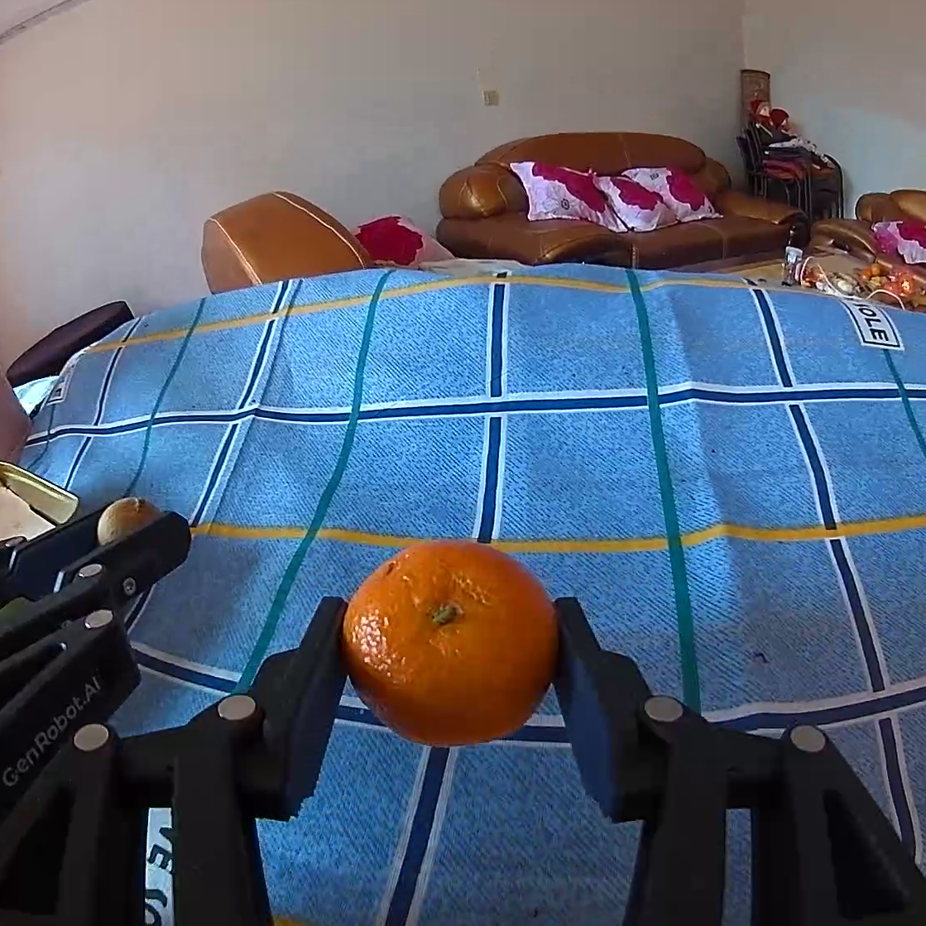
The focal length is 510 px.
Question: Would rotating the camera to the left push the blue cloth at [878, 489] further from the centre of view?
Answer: yes

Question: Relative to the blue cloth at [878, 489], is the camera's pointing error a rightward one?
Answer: no

